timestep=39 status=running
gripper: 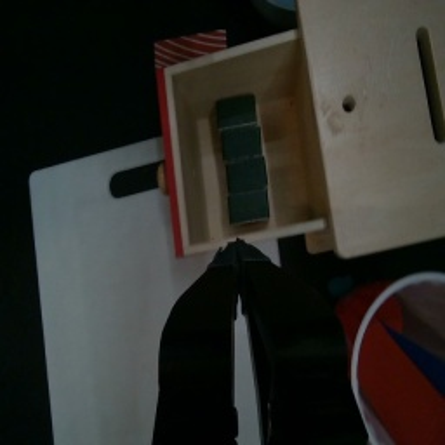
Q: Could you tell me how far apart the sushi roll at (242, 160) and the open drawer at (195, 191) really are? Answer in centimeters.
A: Taking depth into account, the sushi roll at (242, 160) and the open drawer at (195, 191) are 4.9 cm apart.
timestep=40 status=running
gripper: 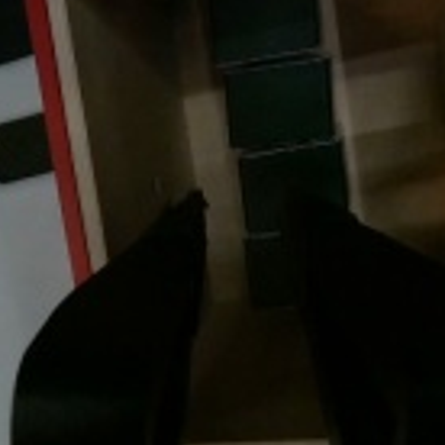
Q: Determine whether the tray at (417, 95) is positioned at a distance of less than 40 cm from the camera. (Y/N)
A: Y
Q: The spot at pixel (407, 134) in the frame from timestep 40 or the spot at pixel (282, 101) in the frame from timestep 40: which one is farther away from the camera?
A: Between the spot at pixel (407, 134) in the frame from timestep 40 and the spot at pixel (282, 101) in the frame from timestep 40, the more distant from the lens is the spot at pixel (407, 134) in the frame from timestep 40.
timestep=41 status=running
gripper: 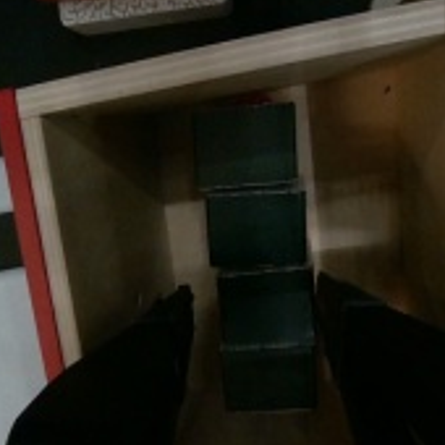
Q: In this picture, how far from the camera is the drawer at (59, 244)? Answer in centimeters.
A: The z-distance from the camera to the drawer at (59, 244) is 11.0 cm.
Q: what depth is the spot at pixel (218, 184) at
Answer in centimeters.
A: Seen from the camera, the spot at pixel (218, 184) lies at a depth of 15.1 cm.
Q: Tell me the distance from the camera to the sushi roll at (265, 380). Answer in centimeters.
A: Looking through the camera, the sushi roll at (265, 380) is about 15.9 cm away.
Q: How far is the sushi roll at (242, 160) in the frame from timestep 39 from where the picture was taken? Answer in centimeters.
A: The distance from the camera to the sushi roll at (242, 160) in the frame from timestep 39 is 25.6 cm.
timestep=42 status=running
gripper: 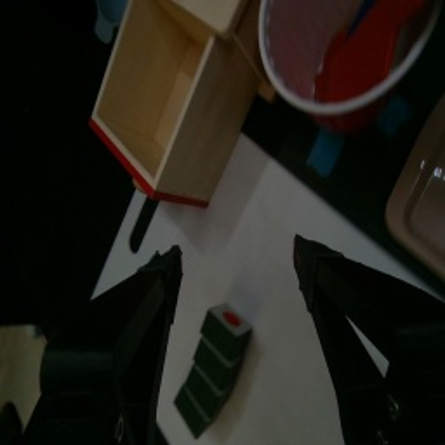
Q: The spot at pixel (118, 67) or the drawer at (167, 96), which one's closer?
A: From the camera's viewpoint, the closer of the drawer at (167, 96) and the spot at pixel (118, 67) is the spot at pixel (118, 67).
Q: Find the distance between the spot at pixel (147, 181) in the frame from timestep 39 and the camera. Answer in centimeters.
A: Measured from the camera, the spot at pixel (147, 181) in the frame from timestep 39 is 30.7 cm away.
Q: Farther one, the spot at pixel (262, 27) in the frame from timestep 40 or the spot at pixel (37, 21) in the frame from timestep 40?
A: Of the spot at pixel (262, 27) in the frame from timestep 40 and the spot at pixel (37, 21) in the frame from timestep 40, the one farther from the camera is the spot at pixel (262, 27) in the frame from timestep 40.
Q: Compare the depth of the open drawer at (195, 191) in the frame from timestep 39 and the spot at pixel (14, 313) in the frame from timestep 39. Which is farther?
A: Ranking the open drawer at (195, 191) in the frame from timestep 39 and the spot at pixel (14, 313) in the frame from timestep 39 by depth, the farther comes out as the spot at pixel (14, 313) in the frame from timestep 39.
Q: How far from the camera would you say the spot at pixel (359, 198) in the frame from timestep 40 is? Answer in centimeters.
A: Seen from the camera, the spot at pixel (359, 198) in the frame from timestep 40 lies at a depth of 21.3 cm.
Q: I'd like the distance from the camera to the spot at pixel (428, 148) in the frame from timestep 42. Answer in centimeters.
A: The z-distance from the camera to the spot at pixel (428, 148) in the frame from timestep 42 is 21.0 cm.
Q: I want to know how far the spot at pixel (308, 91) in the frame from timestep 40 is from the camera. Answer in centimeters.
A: The estimated depth of the spot at pixel (308, 91) in the frame from timestep 40 from the camera is 17.3 cm.
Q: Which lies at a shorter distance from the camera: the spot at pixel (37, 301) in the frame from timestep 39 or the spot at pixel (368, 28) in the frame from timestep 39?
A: Of the two, the spot at pixel (37, 301) in the frame from timestep 39 and the spot at pixel (368, 28) in the frame from timestep 39, the one nearest the camera is the spot at pixel (368, 28) in the frame from timestep 39.
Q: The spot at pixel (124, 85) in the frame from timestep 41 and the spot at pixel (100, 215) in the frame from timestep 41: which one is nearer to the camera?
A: Of the spot at pixel (124, 85) in the frame from timestep 41 and the spot at pixel (100, 215) in the frame from timestep 41, the shallower in depth is the spot at pixel (124, 85) in the frame from timestep 41.
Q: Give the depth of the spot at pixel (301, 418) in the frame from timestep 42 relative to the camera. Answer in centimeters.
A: The camera depth at the spot at pixel (301, 418) in the frame from timestep 42 is 24.7 cm.
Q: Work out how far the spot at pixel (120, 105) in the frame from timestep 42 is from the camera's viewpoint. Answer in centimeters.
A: Seen from the camera, the spot at pixel (120, 105) in the frame from timestep 42 lies at a depth of 30.4 cm.
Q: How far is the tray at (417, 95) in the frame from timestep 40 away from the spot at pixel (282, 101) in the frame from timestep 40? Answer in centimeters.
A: The spot at pixel (282, 101) in the frame from timestep 40 lies at a distance from the tray at (417, 95) in the frame from timestep 40 of about 6.4 cm.
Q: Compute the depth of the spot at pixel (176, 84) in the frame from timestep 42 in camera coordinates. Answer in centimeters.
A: By my estimate, the spot at pixel (176, 84) in the frame from timestep 42 is 34.6 cm from the camera.
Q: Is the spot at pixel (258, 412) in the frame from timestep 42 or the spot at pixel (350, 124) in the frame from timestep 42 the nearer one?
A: Looking at the spot at pixel (258, 412) in the frame from timestep 42 and the spot at pixel (350, 124) in the frame from timestep 42, what sits nearer the lens is the spot at pixel (350, 124) in the frame from timestep 42.
